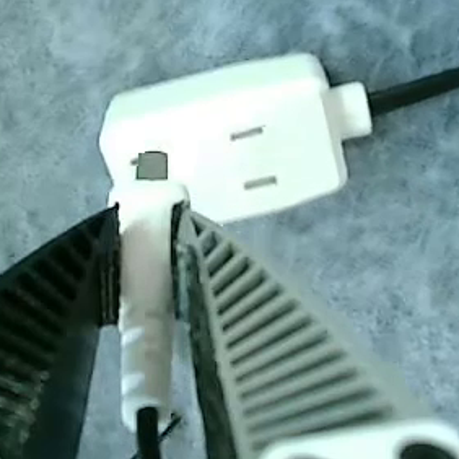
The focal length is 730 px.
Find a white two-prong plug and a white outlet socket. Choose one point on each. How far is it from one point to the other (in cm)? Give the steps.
White two-prong plug: at (145, 306), depth ~ 13.1 cm
White outlet socket: at (223, 142), depth ~ 15.4 cm
Gap across the image ~ 3.3 cm
Depth gap = 15.4 - 13.1 = 2.3 cm
Distance = sqrt(gap across the image**2 + depth gap**2) = sqrt(3.3**2 + 2.3**2) = 4.0 cm
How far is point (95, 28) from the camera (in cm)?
17.5
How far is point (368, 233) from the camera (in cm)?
17.9
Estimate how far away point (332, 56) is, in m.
0.165
